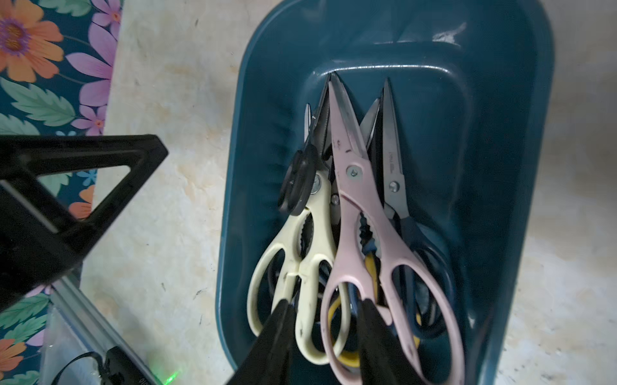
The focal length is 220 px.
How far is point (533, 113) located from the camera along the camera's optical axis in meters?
0.088

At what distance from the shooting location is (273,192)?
0.603 ft

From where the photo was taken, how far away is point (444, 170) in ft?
0.505

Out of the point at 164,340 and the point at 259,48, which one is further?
the point at 164,340

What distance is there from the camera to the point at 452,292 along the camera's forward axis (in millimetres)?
130

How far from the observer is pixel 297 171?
163 mm

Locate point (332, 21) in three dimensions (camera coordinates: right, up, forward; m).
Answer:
(0.010, 0.097, 0.135)

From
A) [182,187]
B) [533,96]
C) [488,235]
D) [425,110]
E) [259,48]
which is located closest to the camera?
[533,96]

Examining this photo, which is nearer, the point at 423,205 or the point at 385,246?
the point at 385,246

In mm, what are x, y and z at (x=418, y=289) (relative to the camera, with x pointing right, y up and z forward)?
(69, -63, 145)

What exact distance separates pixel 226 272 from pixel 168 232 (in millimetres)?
178

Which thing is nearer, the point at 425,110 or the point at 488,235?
the point at 488,235

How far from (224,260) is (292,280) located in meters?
0.049

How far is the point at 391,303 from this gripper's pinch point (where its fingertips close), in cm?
5.1

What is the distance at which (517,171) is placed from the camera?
92 millimetres

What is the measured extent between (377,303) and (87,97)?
0.538m

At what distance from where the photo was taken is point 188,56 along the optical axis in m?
0.256

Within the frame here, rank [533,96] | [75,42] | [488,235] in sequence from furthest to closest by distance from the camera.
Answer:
[75,42] → [488,235] → [533,96]

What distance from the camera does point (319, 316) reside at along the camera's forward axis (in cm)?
15.1

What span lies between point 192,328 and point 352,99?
305 millimetres

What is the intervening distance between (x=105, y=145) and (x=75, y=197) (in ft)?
1.339

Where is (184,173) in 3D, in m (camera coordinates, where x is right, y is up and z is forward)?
(-0.161, 0.018, 0.264)

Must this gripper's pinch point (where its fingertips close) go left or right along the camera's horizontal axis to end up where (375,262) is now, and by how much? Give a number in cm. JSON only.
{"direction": "right", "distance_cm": 3.8}

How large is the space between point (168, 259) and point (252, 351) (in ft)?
0.906

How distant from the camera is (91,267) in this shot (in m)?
0.358

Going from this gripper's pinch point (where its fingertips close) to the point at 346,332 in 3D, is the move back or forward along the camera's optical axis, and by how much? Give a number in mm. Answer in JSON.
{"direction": "forward", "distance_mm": 41}

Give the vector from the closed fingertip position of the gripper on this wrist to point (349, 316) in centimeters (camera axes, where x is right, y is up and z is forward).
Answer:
(2.1, -2.6, 4.4)
